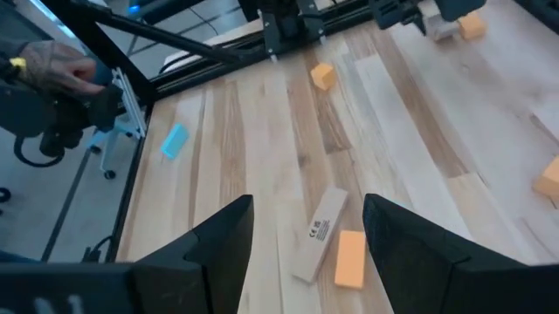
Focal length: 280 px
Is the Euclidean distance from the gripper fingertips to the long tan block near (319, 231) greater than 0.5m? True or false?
False

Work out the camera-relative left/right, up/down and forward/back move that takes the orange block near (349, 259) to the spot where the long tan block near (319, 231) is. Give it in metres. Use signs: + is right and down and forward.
(-0.031, -0.024, 0.031)

